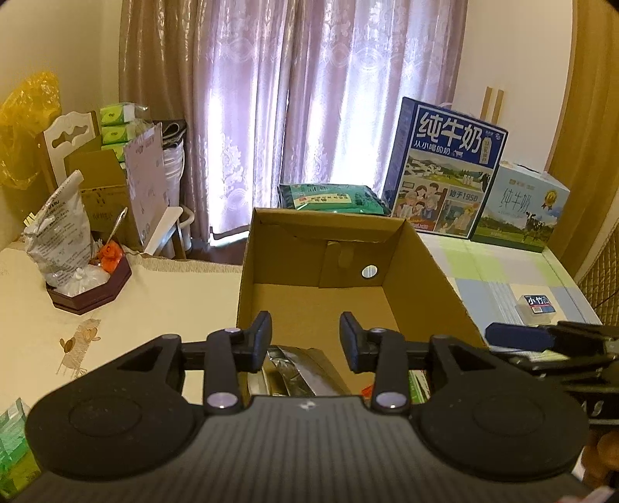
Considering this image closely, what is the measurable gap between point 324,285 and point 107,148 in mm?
1102

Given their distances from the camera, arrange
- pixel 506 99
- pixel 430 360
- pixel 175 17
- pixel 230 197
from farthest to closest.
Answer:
pixel 230 197 → pixel 175 17 → pixel 506 99 → pixel 430 360

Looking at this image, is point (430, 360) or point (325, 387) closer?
point (430, 360)

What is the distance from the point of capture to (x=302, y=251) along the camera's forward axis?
402 millimetres

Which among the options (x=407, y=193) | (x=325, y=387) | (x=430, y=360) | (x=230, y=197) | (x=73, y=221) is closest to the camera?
(x=430, y=360)

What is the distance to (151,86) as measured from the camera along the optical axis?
1.277 metres

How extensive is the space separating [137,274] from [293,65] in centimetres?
116.3

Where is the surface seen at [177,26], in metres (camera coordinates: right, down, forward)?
(-0.676, -1.144, 1.059)

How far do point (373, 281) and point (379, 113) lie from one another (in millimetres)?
1190

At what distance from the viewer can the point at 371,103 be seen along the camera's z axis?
1320 millimetres

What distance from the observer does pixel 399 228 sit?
38.9cm

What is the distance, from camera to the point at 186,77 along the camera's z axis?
46.88 inches

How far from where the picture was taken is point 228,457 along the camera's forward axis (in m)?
0.042

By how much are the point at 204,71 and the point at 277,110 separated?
17.14 inches

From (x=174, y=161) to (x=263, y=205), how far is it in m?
0.593

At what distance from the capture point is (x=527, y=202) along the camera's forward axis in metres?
0.543

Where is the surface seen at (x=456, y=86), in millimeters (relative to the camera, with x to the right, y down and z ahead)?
(766, -822, 1165)

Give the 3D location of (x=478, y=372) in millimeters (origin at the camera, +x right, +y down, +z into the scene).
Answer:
(47, 34, 63)

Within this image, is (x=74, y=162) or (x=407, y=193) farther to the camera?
(x=74, y=162)

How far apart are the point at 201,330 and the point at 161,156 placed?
0.839 meters

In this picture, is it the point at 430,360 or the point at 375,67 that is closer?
the point at 430,360

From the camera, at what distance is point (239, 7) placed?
1.024m

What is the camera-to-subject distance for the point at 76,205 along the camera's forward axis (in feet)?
2.202
